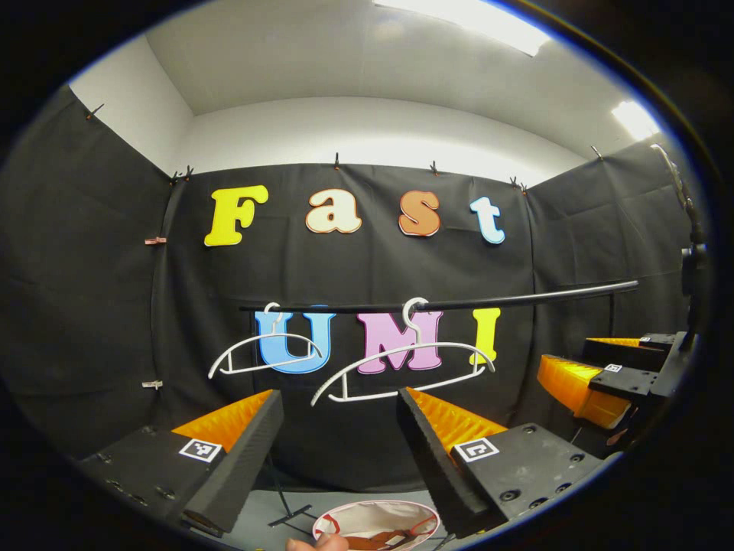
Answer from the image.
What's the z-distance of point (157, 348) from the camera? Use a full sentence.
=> Point (157, 348) has a depth from the camera of 71.9 cm.
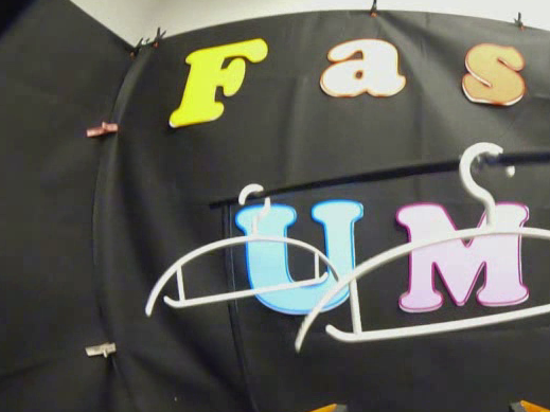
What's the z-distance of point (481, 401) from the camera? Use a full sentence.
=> Point (481, 401) has a depth from the camera of 64.5 cm.
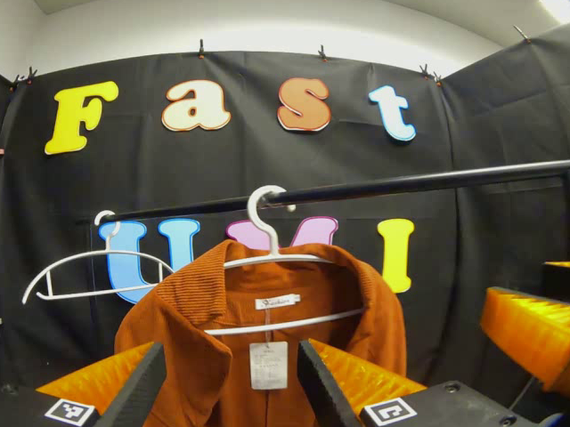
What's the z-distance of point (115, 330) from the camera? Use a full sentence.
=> Point (115, 330) has a depth from the camera of 73.6 cm.
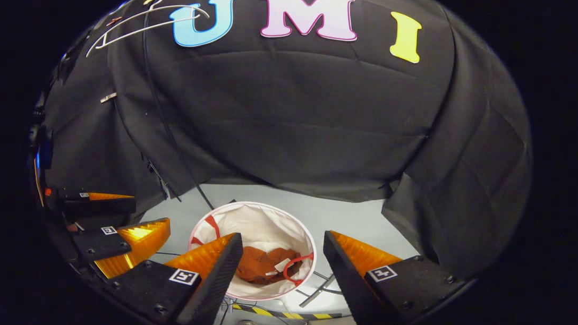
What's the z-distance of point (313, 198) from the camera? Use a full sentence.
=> Point (313, 198) has a depth from the camera of 114.8 cm.
